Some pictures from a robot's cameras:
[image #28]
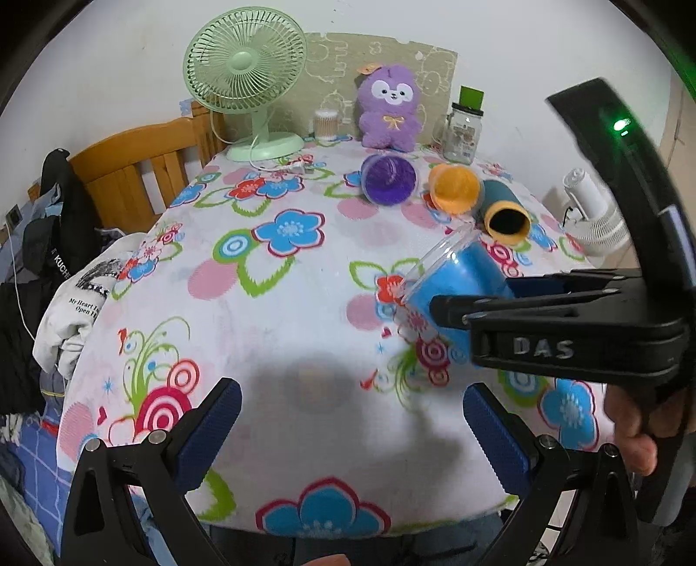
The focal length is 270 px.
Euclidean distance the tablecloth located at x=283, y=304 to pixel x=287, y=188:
9.1 inches
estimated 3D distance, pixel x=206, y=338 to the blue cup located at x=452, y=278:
7.6 inches
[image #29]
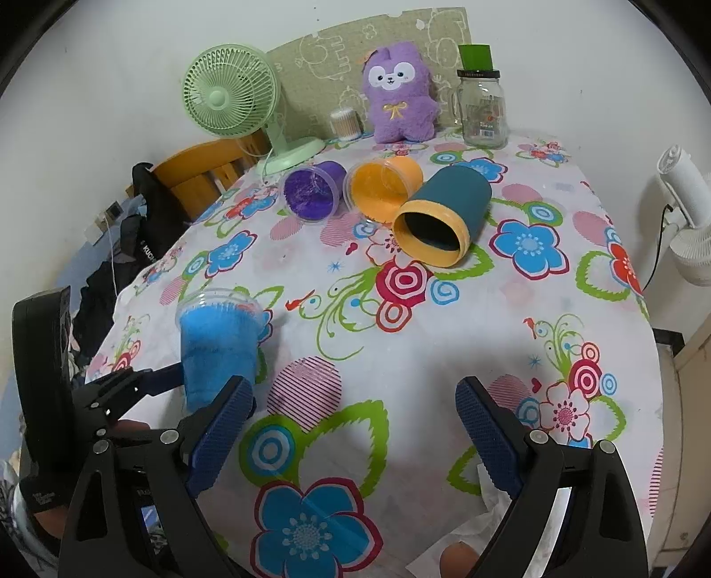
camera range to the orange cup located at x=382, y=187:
11.7 inches
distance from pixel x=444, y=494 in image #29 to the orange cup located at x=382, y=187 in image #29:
11.9 inches
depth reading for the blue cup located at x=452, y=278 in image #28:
6.0 inches
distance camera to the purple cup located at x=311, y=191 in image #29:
13.4 inches
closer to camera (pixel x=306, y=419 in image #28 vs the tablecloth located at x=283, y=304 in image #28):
Pixel x=306, y=419 in image #28
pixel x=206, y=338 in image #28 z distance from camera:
7.8 inches
